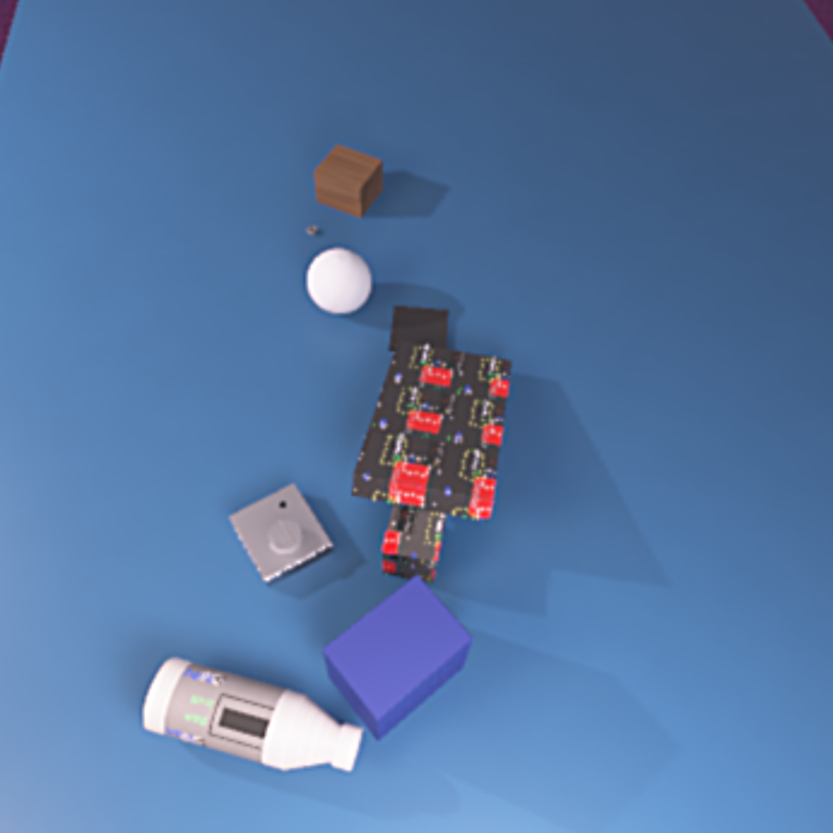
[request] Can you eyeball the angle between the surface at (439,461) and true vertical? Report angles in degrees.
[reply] 75 degrees
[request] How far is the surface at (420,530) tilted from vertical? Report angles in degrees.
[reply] 90 degrees
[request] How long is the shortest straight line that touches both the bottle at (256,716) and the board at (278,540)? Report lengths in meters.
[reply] 0.08 metres
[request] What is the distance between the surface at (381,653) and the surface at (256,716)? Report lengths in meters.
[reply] 0.10 metres
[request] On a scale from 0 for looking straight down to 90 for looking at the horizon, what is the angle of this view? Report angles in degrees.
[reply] 34 degrees
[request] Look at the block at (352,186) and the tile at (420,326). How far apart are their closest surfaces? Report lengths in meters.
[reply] 0.14 metres
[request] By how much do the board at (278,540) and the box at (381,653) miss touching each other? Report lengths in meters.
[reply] 0.08 metres
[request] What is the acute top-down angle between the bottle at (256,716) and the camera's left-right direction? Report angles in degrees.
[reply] 15 degrees
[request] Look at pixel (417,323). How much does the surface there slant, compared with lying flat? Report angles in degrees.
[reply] 0 degrees
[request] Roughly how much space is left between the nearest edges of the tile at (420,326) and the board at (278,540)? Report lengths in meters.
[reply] 0.18 metres
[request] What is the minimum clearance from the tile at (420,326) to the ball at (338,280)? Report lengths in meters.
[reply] 0.03 metres
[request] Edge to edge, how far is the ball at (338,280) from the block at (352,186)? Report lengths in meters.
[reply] 0.10 metres
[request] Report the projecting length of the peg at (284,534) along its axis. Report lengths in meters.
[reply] 0.01 metres
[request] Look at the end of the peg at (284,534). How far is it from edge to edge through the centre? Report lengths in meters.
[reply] 0.03 metres
